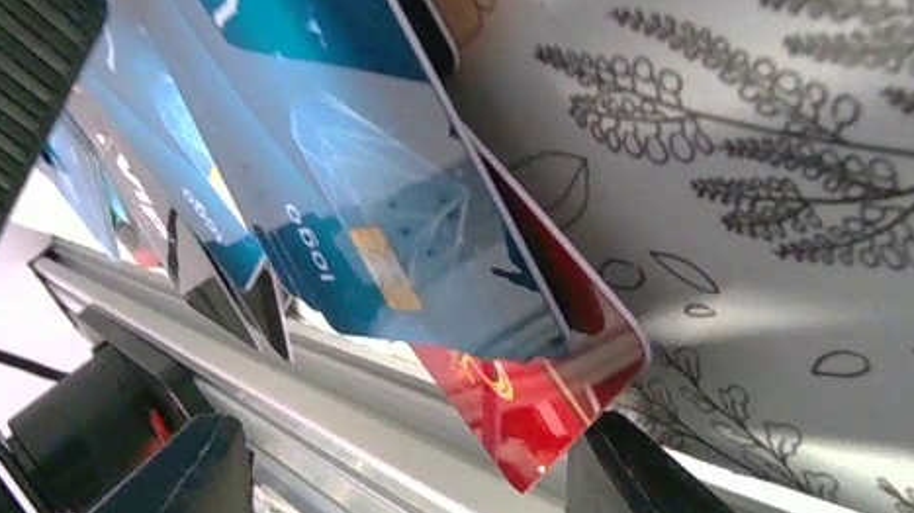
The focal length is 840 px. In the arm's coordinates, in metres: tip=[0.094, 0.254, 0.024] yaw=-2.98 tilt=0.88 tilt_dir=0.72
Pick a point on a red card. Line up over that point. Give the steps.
Red card: at (537, 398)
Where the gripper would land: (485, 396)
Error right in the picture ~ 0.006 m
Error up in the picture ~ 0.006 m
Picture right, in the arm's axes = (cos(yaw), sin(yaw)) = (cos(-2.98), sin(-2.98)) = (-0.987, -0.161)
Picture up, in the arm's axes = (-sin(yaw), cos(yaw)) = (0.161, -0.987)
Move = error right * picture right + error up * picture up = 0.006 * (-0.987, -0.161) + 0.006 * (0.161, -0.987) = (-0.005, -0.007) m
New position = tip + move = (0.094, 0.254) + (-0.005, -0.007) = (0.089, 0.247) m
Length of the move = sqrt((-0.005)**2 + (-0.007)**2) = 0.009 m
Lined up to begin with (within 0.02 m)? 0.009 < 0.02, so yes
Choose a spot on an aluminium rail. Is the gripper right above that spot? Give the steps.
Aluminium rail: at (392, 410)
Where the gripper would land: (485, 396)
Error right in the picture ~ -0.036 m
Error up in the picture ~ -0.084 m
Picture right, in the arm's axes = (cos(yaw), sin(yaw)) = (cos(-2.98), sin(-2.98)) = (-0.987, -0.161)
Picture up, in the arm's axes = (-sin(yaw), cos(yaw)) = (0.161, -0.987)
Move = error right * picture right + error up * picture up = -0.036 * (-0.987, -0.161) + (-0.084) * (0.161, -0.987) = (0.022, 0.089) m
New position = tip + move = (0.094, 0.254) + (0.022, 0.089) = (0.116, 0.343) m
Length of the move = sqrt(0.022**2 + 0.089**2) = 0.092 m
Lined up (within 0.02 m)? 0.092 >= 0.02, so no
